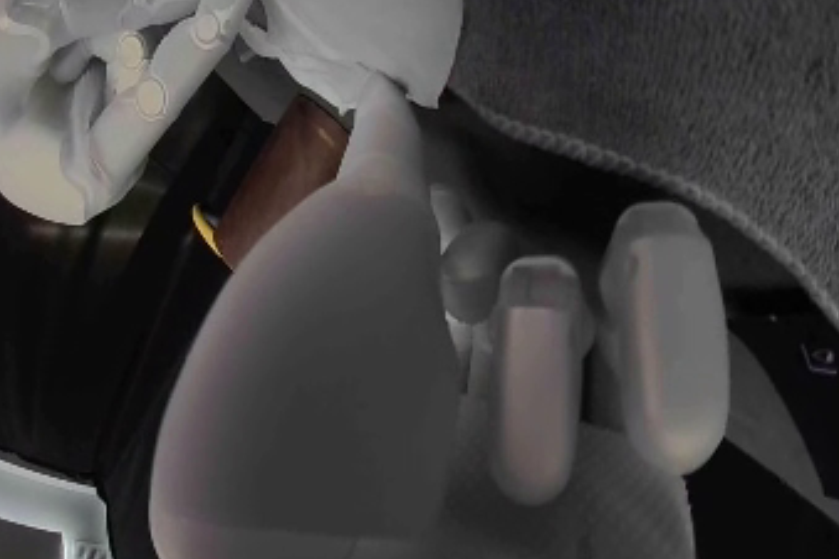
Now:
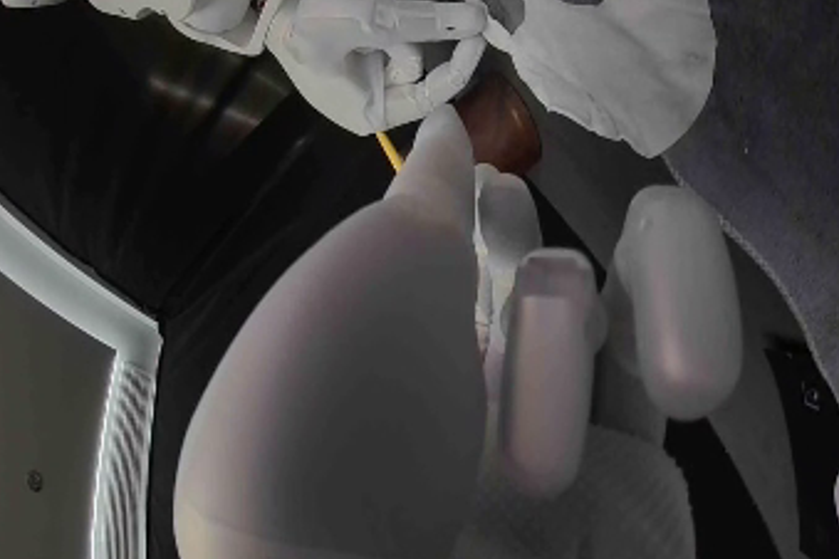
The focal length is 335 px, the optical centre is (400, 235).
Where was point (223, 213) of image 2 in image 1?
[127, 346]
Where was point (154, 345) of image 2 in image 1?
[98, 511]
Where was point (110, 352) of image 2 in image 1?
[56, 537]
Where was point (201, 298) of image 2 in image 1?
[130, 442]
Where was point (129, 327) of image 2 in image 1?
[68, 503]
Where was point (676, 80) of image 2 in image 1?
out of view
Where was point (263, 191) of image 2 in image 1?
[161, 308]
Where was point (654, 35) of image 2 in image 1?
out of view
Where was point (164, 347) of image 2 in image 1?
[108, 510]
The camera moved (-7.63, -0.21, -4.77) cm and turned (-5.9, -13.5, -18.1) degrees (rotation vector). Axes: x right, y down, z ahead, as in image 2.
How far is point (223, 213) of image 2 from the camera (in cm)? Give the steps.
Match in image 1: (127, 346)
Lens distortion: too large to triangulate
Depth by eye ≈ 124.9 cm
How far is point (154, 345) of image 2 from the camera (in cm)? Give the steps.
Match in image 1: (98, 511)
Lens distortion: too large to triangulate
Depth by eye ≈ 130.7 cm
